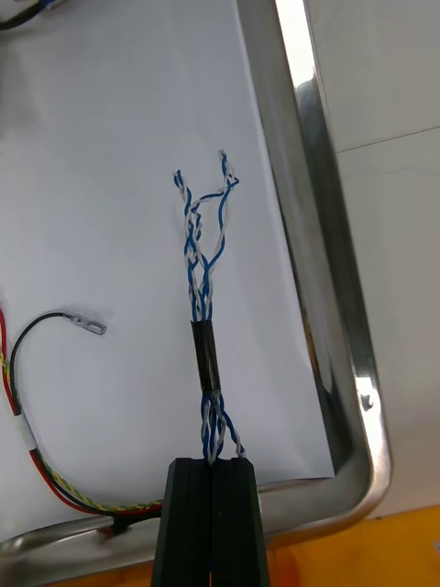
Pixel [251, 203]: more than 30 cm from the lens or not?
A. Yes
B. No

B.

Judging by depth only, is pixel [130, 146] nearer to the viewer than pixel [120, 518]?
A. No
B. Yes

B.

What distance is pixel [304, 570] from the camera at?
A. 38.0 cm
B. 69.7 cm
C. 20.7 cm

C.

What's the camera depth reading for pixel [101, 565]?
A. 5.0 cm
B. 19.7 cm
C. 12.5 cm
D. 7.9 cm

B.

Need depth of pixel [384, 424] from the camera.
A. 30.6 cm
B. 17.2 cm

B.

What's the camera's distance to pixel [203, 86]?
A. 9.5 cm
B. 16.3 cm

B.

Any idea how far pixel [251, 203] is from pixel [101, 565]?
A. 79.5 cm
B. 21.0 cm
C. 40.9 cm

B.

